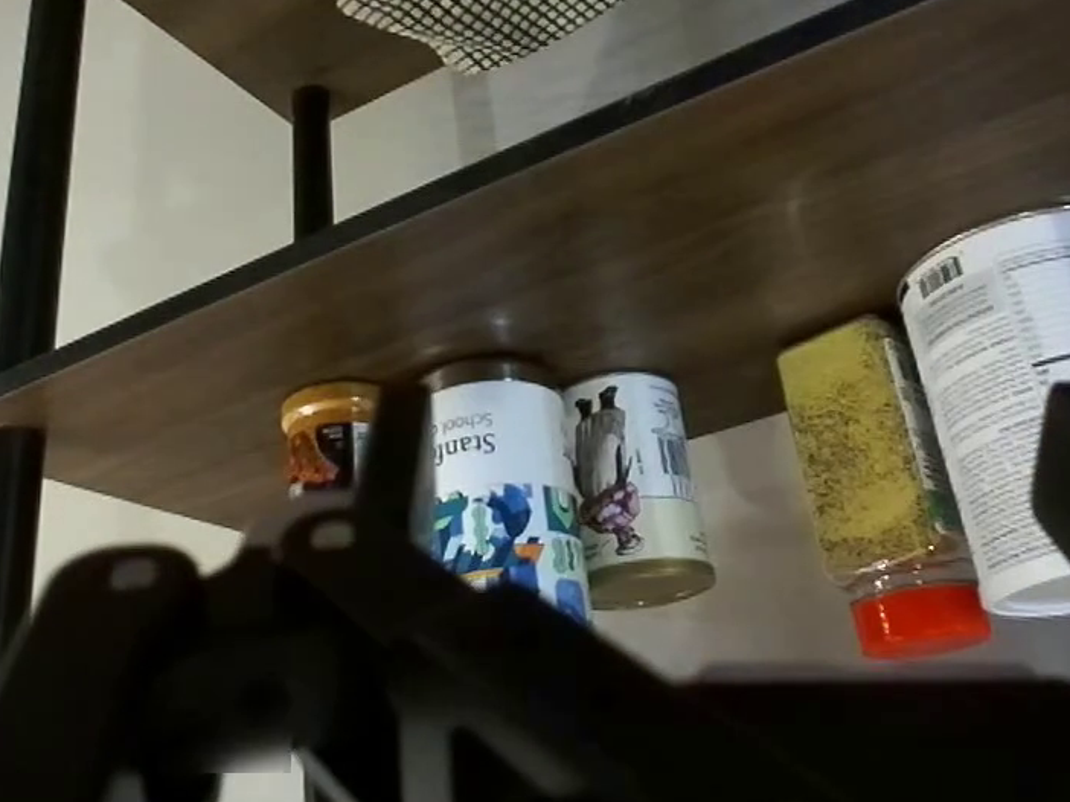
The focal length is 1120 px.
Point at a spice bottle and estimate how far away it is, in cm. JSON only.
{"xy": [866, 442], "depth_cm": 49.8}
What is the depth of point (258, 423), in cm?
55.1
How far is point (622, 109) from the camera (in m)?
0.374
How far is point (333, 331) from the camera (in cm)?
47.4
